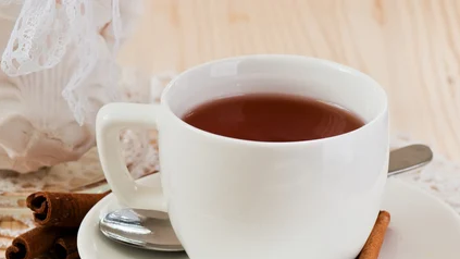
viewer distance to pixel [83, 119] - 24.2 inches
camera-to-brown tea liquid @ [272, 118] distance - 22.1 inches
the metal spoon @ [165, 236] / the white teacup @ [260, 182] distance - 2.7 inches
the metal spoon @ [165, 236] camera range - 22.6 inches
